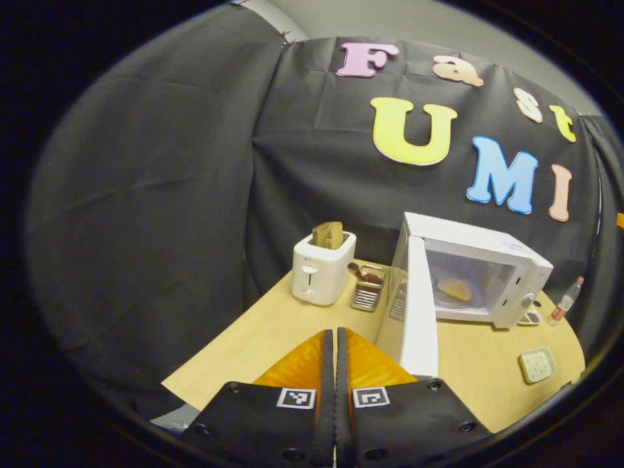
Between point (270, 106) and the small rack at (367, 292), which is nearer the lens?
Answer: small rack at (367, 292)
How far apart are point (270, 106) and the toaster at (322, 273) in real space, point to point? Answer in cm. Leave out the unit.
Answer: 82.1
Which is nearer to the camera, would you say: point (292, 196) or the food at (454, 288)?
Answer: food at (454, 288)
How far does the camera sit from the microwave at (489, 250)? Answer in cm. Leave out the unit.
Answer: 33.4
Is the table at (255, 338) less than 80 centimetres out from the lens? (yes/no)
Answer: Yes.
camera to the toaster at (322, 273) distance pls
Answer in cm. Leave out the unit.
Answer: 48.7
